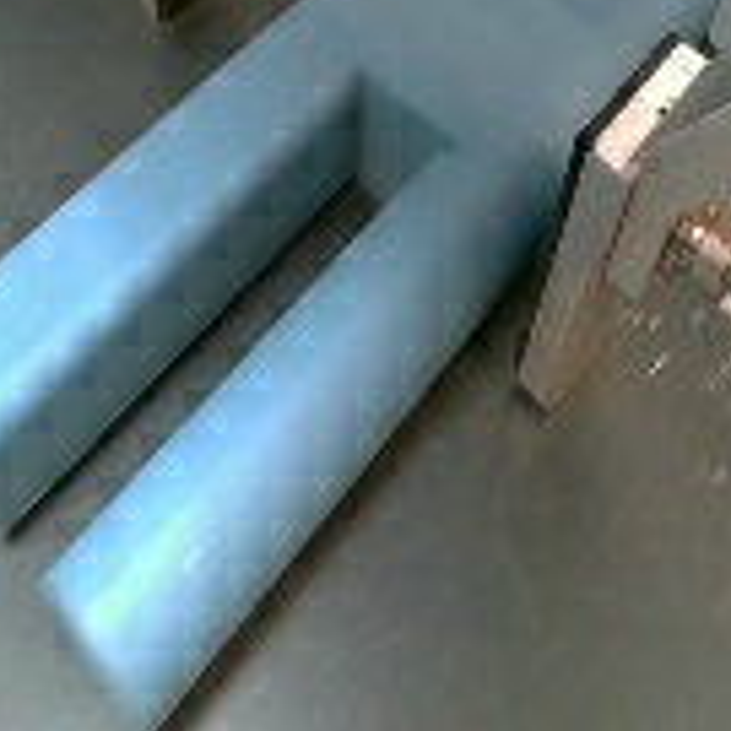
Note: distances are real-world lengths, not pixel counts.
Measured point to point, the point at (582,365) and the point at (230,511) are 58 mm apart.
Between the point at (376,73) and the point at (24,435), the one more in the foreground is the point at (24,435).
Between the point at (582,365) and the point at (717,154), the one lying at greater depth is the point at (582,365).
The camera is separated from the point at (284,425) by 108 mm.
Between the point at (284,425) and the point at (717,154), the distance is 57 mm.
